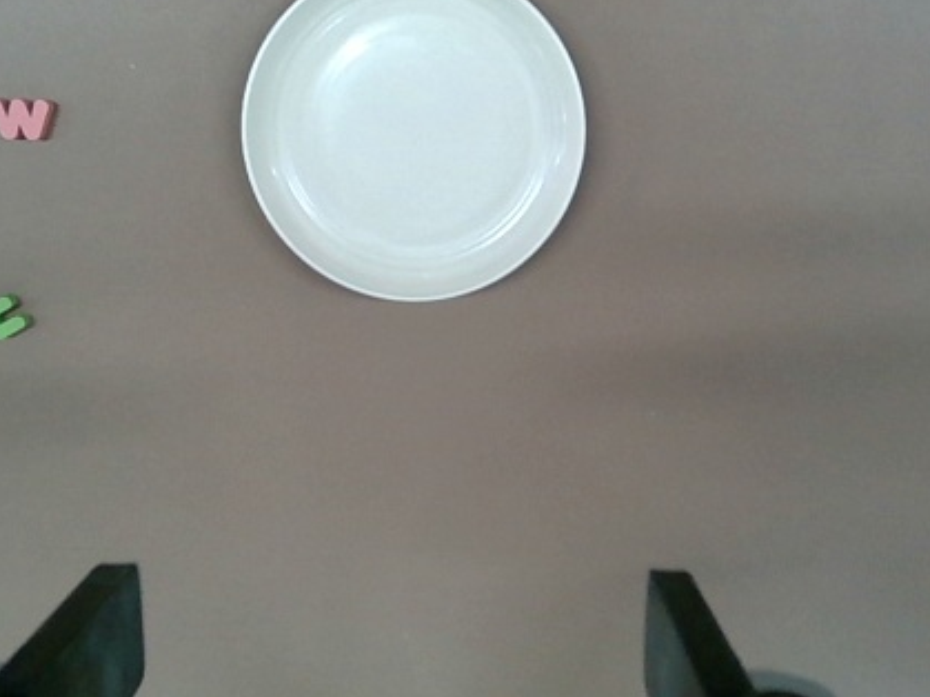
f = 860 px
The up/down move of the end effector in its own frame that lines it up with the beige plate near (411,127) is 107 mm up.
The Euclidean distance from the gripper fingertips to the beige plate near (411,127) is 383 mm.
